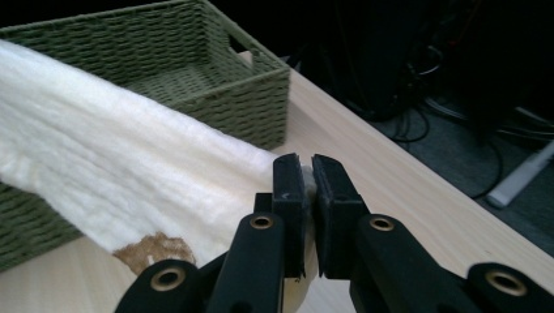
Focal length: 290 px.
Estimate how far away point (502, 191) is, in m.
1.231
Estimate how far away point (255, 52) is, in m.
0.382
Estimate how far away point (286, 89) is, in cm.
35.0
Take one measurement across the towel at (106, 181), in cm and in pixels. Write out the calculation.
True size: about 6.9 cm
Edge pixels: (84, 232), (144, 96)
Size in pixels = sqrt((144 - 84)^2 + (232 - 96)^2) = 149 px
